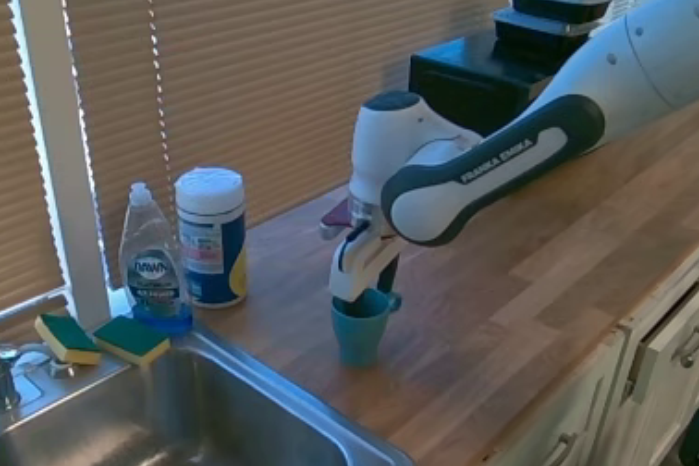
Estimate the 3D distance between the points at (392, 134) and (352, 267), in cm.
17.7
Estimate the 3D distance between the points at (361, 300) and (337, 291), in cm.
6.5
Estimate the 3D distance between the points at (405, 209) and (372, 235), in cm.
15.8
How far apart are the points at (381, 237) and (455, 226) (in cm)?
18.2
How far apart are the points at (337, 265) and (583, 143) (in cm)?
34.6
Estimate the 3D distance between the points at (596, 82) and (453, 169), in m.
0.16
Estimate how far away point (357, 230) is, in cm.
96.2
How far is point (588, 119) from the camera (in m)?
0.72
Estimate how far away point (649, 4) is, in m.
0.70
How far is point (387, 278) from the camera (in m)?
1.11
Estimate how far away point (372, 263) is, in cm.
100.1
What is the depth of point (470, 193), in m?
0.79
